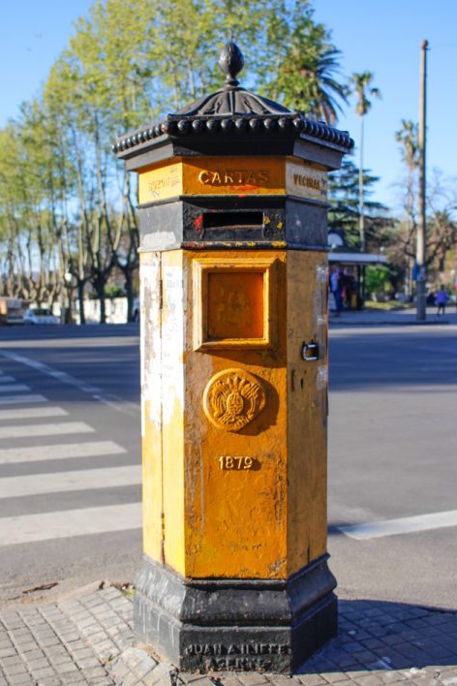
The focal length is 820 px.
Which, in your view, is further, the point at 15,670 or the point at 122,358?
the point at 122,358

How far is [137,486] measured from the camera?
23.8ft

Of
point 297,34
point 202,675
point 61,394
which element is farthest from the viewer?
point 297,34

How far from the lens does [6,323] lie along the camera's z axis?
160ft

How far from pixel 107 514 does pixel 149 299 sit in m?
3.05

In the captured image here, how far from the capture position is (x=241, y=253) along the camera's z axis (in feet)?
11.9

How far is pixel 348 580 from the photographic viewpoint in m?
5.07

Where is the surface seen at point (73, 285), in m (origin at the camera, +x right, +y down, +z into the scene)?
(-11.52, -4.27, 60.73)

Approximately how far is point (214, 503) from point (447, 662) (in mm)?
1287

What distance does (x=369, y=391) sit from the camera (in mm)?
12915

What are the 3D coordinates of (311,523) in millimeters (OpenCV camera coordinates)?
(393, 857, 3889)

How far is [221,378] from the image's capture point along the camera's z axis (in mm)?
3632

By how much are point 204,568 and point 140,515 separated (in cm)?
282

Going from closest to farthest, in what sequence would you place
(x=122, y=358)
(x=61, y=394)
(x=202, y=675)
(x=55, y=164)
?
(x=202, y=675)
(x=61, y=394)
(x=122, y=358)
(x=55, y=164)

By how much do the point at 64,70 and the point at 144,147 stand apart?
3878 centimetres

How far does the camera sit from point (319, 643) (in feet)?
12.6

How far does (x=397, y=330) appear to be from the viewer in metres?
28.1

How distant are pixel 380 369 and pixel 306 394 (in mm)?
12478

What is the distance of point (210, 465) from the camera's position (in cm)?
365

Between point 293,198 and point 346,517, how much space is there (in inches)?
138

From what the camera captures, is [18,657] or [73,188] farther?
[73,188]

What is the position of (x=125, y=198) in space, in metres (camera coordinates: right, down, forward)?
(-5.94, -8.34, 47.10)

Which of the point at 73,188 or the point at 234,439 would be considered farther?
the point at 73,188
